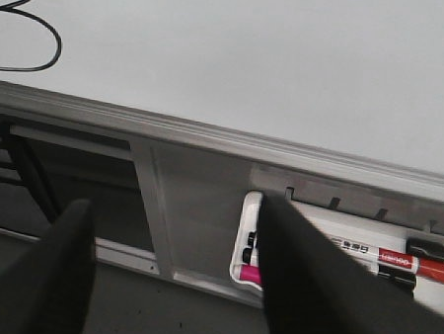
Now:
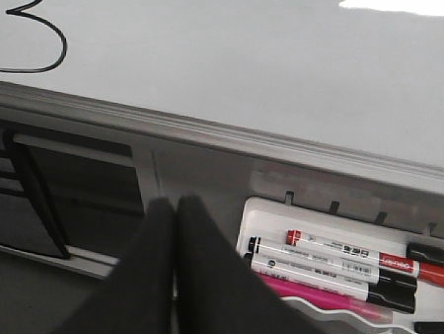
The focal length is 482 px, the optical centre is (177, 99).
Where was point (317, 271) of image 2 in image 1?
hidden
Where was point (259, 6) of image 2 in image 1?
[260, 7]
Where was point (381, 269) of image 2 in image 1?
[380, 265]
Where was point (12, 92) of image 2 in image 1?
[5, 90]
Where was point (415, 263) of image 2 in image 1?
[415, 259]
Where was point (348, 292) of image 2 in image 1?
hidden
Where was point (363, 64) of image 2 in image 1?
[368, 69]
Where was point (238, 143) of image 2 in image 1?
[237, 147]
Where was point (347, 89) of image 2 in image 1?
[351, 94]
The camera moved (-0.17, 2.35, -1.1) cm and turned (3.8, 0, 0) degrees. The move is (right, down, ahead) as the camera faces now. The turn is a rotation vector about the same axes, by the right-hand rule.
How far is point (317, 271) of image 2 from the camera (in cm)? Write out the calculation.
Same point in image 1: hidden, so can't triangulate
Depth by eye ≈ 42.6 cm
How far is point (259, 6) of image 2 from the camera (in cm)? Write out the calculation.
Same point in image 1: (260, 7)
Lens distortion: small
Without the rotation = (260, 7) rotated by (-3.8, 0, 0) degrees = (259, 40)
Disparity in y = 40 - 6 = 34 px
Pixels from centre = 40 - 99 = -59 px
Depth = (focal length · move down - pixels from centre · move ahead) / disparity = (482 · 2.35 - (-59) · (-1.1)) / 34 = (1132.7 - 64.9) / 34 = 1067.8 / 34 = 31.4 cm
